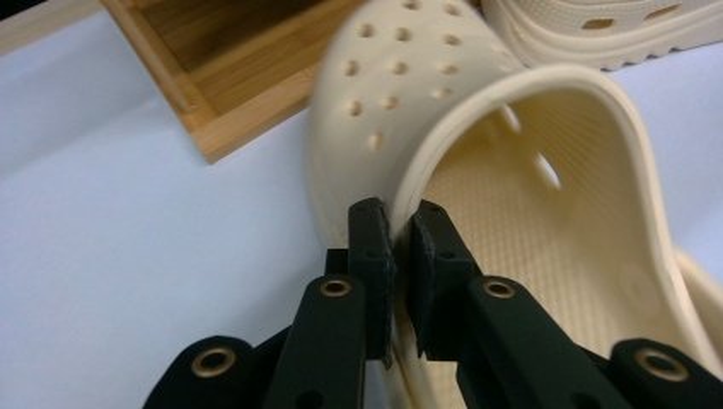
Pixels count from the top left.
Does the surface at (394, 213) lie farther from the camera than the surface at (89, 285)? Answer yes or no.
no
Is the surface at (125, 362) out past 9 cm from the camera? Answer yes or no.
yes
Work out how far the surface at (375, 302) is from the camera's viewpoint. Report lengths in centimetres. Digits only.
7.9
Depth estimate for the surface at (561, 41), please. Report lengths in centimetres. Digits only.
20.4
Ranking the surface at (384, 275) and the surface at (623, 374) by distance from the camera, which comes out farther?
surface at (384, 275)
What's the distance between the surface at (89, 285) and the surface at (125, 362) (centimetres)? Digits only.
4.7
Distance between the surface at (561, 41) and the surface at (394, 213) please
Report lengths in centimetres. Digits only.
17.5
